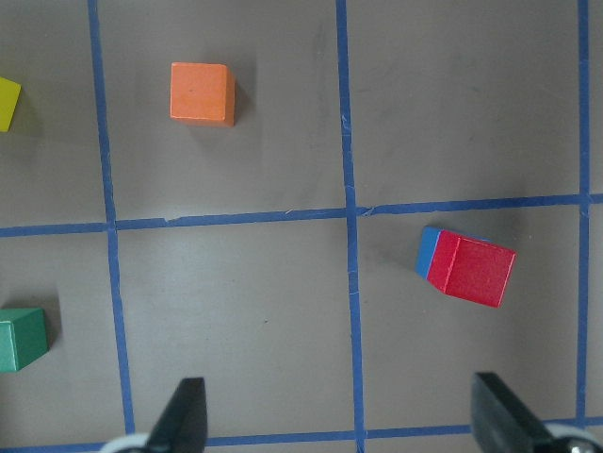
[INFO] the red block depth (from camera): 14.1 inches
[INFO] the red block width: 2.5 inches
